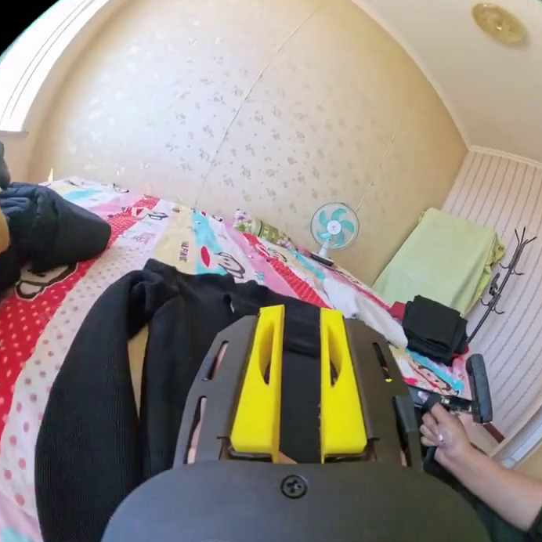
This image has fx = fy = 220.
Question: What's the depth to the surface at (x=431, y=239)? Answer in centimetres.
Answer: 207.0

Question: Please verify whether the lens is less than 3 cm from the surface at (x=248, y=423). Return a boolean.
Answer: False

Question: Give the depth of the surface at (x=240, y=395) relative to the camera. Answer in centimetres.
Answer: 7.1

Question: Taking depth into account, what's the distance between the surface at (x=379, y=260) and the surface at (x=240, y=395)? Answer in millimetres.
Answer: 2618

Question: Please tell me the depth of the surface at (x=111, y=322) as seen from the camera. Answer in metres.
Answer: 0.197

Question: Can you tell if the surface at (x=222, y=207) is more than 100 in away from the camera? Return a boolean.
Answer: False

